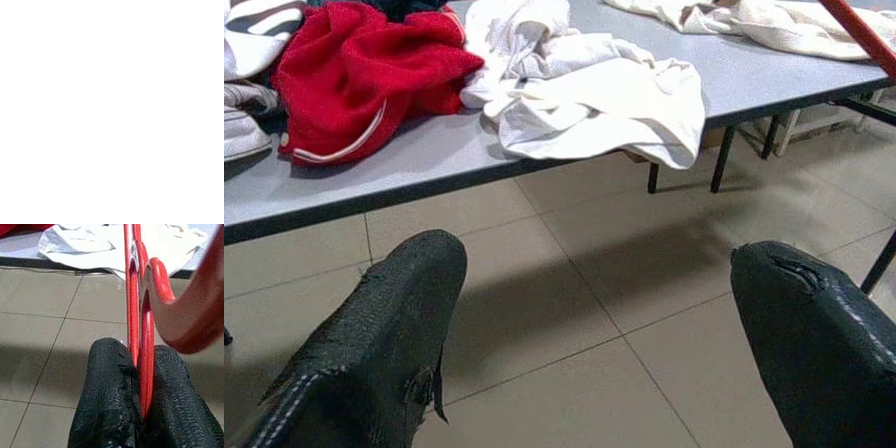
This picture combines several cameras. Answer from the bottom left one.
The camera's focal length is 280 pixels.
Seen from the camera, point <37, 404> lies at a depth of 107 centimetres.
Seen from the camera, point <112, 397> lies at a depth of 6 centimetres.
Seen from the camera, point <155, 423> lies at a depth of 6 centimetres.
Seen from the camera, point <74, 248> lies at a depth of 41 centimetres.
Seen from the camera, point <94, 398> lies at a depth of 6 centimetres.
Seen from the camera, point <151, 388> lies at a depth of 7 centimetres.
